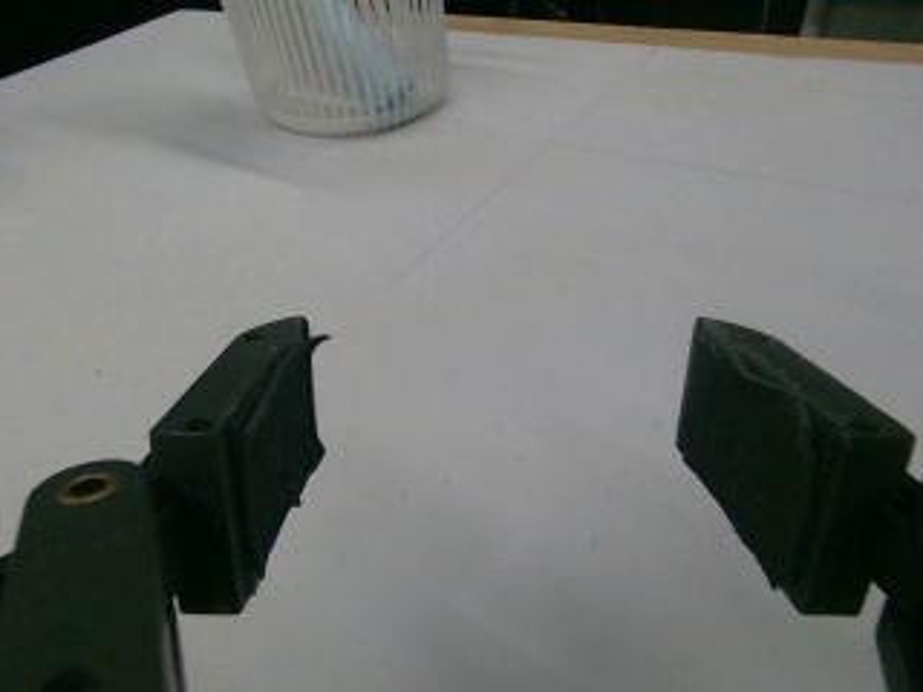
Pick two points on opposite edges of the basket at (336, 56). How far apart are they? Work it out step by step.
Real size ≈ 11.7 cm
Opposite edges: (243, 67), (448, 67)
Apparent size = 448 − 243 = 205 px
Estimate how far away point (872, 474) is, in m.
0.069
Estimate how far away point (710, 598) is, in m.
0.143
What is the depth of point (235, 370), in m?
0.081
